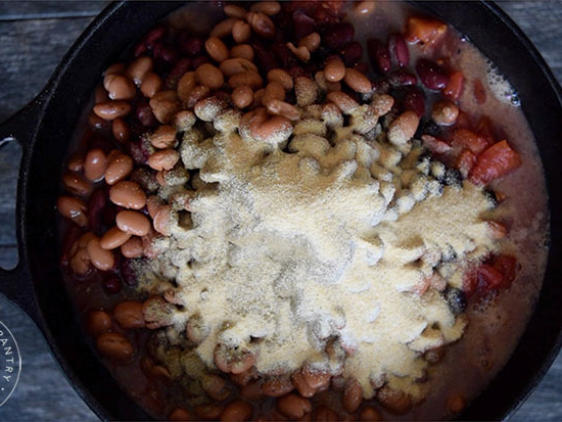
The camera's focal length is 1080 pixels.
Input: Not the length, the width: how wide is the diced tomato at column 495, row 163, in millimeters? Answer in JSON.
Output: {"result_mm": 14}
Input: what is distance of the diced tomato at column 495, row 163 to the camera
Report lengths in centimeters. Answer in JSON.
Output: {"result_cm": 51.0}
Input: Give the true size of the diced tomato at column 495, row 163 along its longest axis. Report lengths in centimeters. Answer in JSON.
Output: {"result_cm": 2.4}
